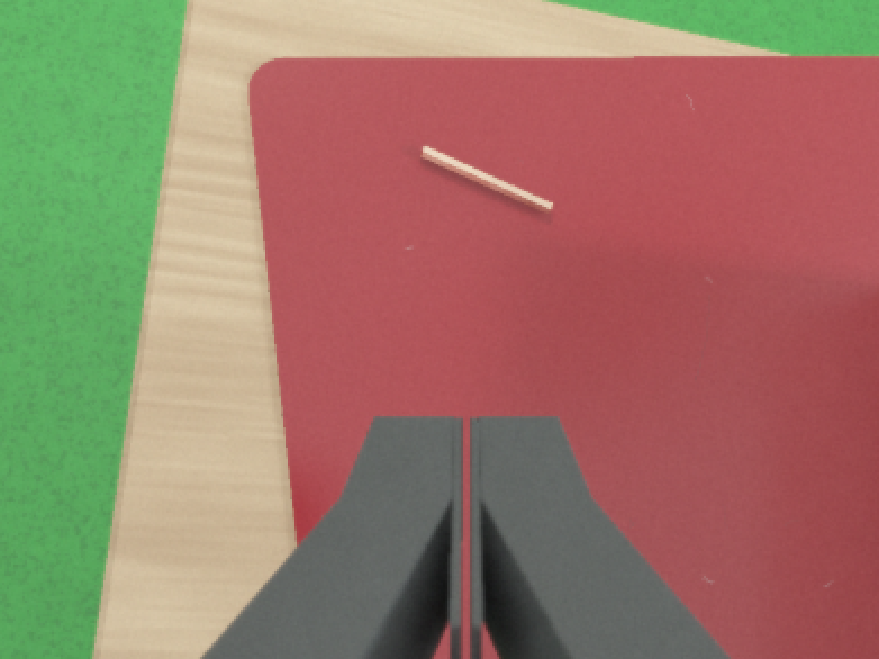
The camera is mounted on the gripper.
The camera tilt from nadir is 17°.
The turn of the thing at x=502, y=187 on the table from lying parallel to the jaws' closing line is 20°.
